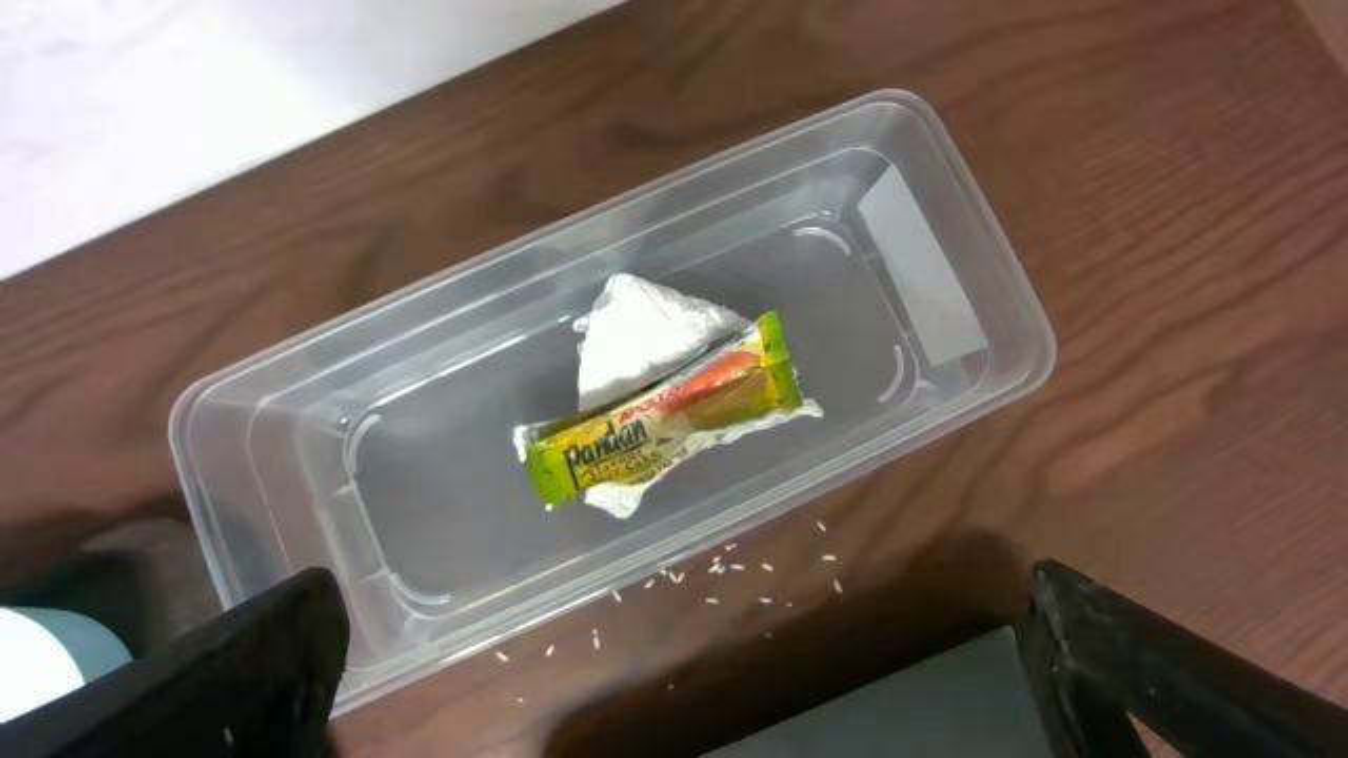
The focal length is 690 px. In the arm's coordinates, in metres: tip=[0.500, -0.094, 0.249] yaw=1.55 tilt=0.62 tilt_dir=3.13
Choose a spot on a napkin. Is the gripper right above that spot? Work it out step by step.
Napkin: pixel (653, 333)
Where the gripper would land: (671, 543)
Offset right in the image ≈ -0.009 m
Offset up in the image ≈ 0.096 m
Image right, in the arm's axes = (cos(yaw), sin(yaw)) = (cos(1.55), sin(1.55)) = (0.021, 1.000)
Image up, in the arm's axes = (-sin(yaw), cos(yaw)) = (-1.000, 0.021)
Move = offset right · image right + offset up · image up = -0.009 · (0.021, 1.000) + 0.096 · (-1.000, 0.021) = (-0.096, -0.007) m
New position = tip + move = (0.500, -0.094) + (-0.096, -0.007) = (0.404, -0.101) m
Length of the move = √((-0.096)² + (-0.007)²) = 0.096 m
Lined up (within 0.02 m)? 0.096 ≥ 0.02, so no
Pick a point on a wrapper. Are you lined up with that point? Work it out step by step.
Wrapper: pixel (664, 422)
Where the gripper would land: (671, 543)
Offset right in the image ≈ -0.003 m
Offset up in the image ≈ 0.056 m
Image right, in the arm's axes = (cos(yaw), sin(yaw)) = (cos(1.55), sin(1.55)) = (0.021, 1.000)
Image up, in the arm's axes = (-sin(yaw), cos(yaw)) = (-1.000, 0.021)
Move = offset right · image right + offset up · image up = -0.003 · (0.021, 1.000) + 0.056 · (-1.000, 0.021) = (-0.056, -0.002) m
New position = tip + move = (0.500, -0.094) + (-0.056, -0.002) = (0.444, -0.096) m
Length of the move = √((-0.056)² + (-0.002)²) = 0.056 m
Lined up (within 0.02 m)? 0.056 ≥ 0.02, so no
